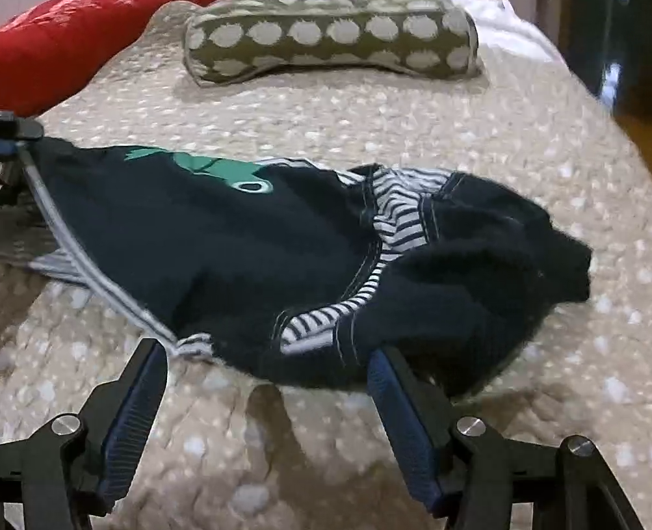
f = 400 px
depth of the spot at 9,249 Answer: 229mm.
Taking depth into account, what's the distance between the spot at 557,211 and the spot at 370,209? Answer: 151mm.
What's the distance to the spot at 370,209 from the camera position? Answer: 222mm.
